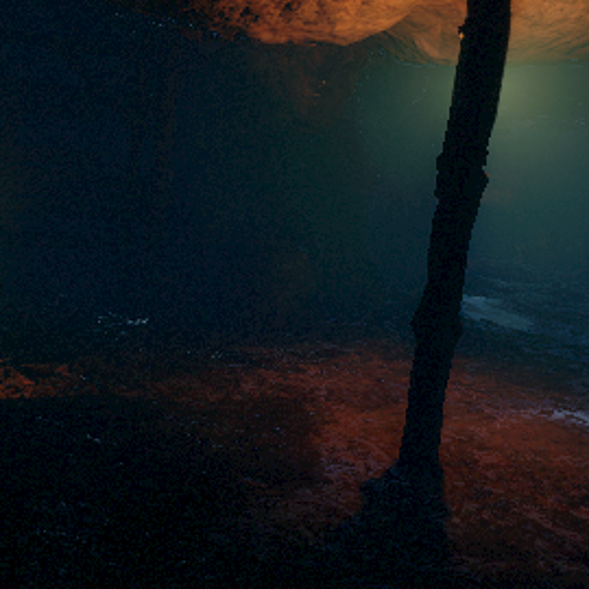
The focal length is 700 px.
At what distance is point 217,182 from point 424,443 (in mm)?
7504

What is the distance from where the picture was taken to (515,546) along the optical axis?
570cm

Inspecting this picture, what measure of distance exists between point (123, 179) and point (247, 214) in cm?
308

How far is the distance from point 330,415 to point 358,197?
7.79 metres

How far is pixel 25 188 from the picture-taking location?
1052 cm

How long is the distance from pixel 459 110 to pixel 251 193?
23.6 ft

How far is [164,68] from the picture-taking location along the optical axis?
10537 mm

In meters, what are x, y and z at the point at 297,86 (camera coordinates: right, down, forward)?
(0.01, -3.53, 11.76)

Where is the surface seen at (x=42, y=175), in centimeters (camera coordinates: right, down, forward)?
(-400, -188, 1055)

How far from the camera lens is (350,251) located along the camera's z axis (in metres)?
14.9

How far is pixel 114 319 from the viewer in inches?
418

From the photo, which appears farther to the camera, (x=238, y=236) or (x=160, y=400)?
(x=238, y=236)

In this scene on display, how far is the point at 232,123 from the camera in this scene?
41.1ft

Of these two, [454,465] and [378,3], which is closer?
[454,465]

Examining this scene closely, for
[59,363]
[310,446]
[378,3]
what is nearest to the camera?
[310,446]

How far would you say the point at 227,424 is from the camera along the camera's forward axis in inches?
286

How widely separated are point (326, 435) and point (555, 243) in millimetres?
18738

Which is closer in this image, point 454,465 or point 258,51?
point 454,465

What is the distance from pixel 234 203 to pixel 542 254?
14390 millimetres

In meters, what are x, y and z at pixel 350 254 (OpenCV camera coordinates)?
(1.09, -0.86, 14.87)

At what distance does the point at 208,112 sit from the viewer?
41.1 ft

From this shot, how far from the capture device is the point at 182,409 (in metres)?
7.47

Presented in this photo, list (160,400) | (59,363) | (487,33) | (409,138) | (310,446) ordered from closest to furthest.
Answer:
(487,33), (310,446), (160,400), (59,363), (409,138)
